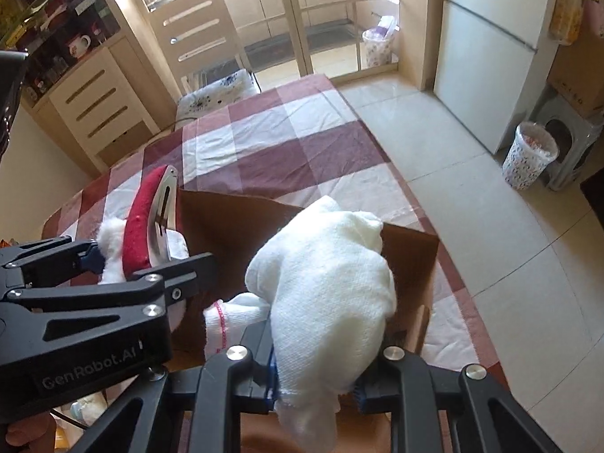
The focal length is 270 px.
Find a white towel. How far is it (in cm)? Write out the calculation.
Pixel: (322, 274)
Endpoints: (272, 337), (395, 308)
Size in pixels = sqrt((395 - 272)^2 + (337 - 308)^2) = 126 px
Physical size ≈ 3.9 cm
Depth = focal length * physical size / size in pixels = 270 * 3.9 / 126 = 8.4 cm
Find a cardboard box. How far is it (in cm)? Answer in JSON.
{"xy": [228, 226], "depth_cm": 22.9}
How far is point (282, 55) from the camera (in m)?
1.617
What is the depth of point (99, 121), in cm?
85.6
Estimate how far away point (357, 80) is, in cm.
162.2
